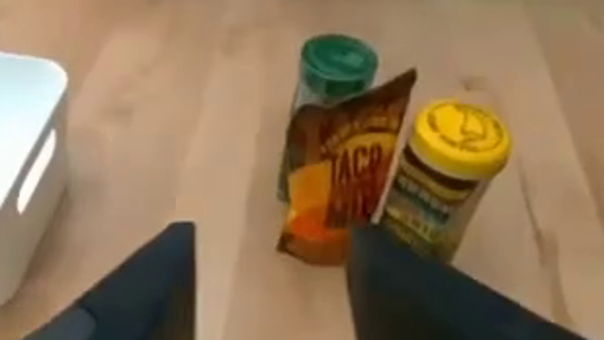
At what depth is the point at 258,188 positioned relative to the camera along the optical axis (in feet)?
1.394

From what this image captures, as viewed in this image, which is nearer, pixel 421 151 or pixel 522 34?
pixel 421 151

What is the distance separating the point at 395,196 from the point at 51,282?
0.654 ft

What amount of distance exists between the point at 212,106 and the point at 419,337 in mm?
411

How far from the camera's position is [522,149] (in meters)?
0.497

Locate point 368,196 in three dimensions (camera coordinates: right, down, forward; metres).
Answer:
(0.035, 0.014, 0.362)

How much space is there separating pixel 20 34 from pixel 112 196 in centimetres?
20.3

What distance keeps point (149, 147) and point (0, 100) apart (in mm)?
105

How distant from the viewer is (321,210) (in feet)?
1.167

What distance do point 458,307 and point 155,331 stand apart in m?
0.035

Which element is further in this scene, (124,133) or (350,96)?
(124,133)

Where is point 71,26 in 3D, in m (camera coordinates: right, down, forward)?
(-0.199, -0.124, 0.523)

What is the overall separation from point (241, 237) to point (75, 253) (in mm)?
101

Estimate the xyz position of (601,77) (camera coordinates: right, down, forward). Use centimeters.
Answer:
(25.4, -8.1, 58.1)

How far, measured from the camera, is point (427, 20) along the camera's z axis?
60.6cm

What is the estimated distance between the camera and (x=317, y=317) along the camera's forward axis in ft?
1.196

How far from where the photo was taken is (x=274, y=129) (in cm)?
46.9

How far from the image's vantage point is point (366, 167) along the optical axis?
350 mm

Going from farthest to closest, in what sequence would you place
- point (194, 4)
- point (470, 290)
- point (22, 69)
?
1. point (194, 4)
2. point (22, 69)
3. point (470, 290)

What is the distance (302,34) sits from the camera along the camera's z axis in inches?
22.14

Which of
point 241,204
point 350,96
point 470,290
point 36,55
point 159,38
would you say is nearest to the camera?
point 470,290

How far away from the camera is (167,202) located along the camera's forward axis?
40.4cm

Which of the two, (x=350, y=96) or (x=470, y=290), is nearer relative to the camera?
(x=470, y=290)
